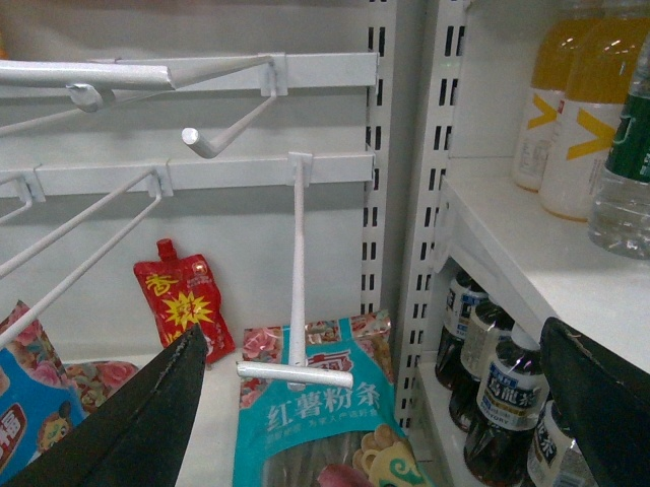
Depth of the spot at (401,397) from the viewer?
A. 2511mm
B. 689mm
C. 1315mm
B.
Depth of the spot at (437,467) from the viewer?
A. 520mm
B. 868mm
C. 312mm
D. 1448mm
A.
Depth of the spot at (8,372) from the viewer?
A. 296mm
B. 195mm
A.
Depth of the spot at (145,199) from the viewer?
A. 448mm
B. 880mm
A.
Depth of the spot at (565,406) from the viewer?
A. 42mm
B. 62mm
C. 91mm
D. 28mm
C.
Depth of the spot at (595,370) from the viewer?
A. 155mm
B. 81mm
B.
